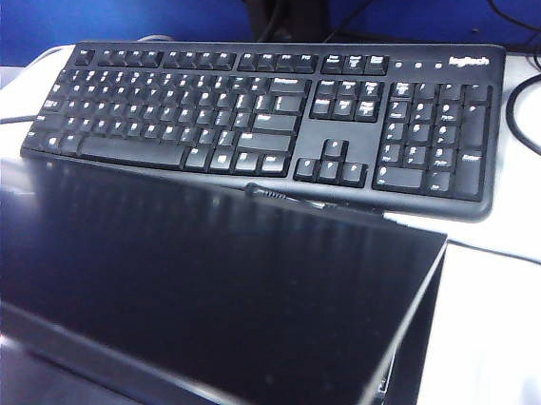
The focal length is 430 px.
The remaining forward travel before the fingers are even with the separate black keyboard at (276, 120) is 277 millimeters.
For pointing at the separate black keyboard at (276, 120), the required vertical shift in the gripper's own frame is down.
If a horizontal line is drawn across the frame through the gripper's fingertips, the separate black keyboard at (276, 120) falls above it.
